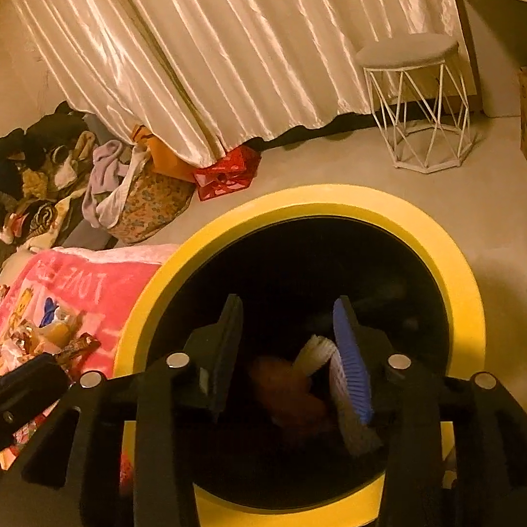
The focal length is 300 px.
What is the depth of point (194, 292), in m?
0.271
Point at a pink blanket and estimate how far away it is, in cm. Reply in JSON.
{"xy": [95, 285], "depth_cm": 36.9}
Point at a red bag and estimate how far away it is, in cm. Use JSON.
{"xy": [232, 173], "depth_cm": 147.5}
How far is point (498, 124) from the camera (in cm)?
97.1
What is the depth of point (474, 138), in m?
0.978
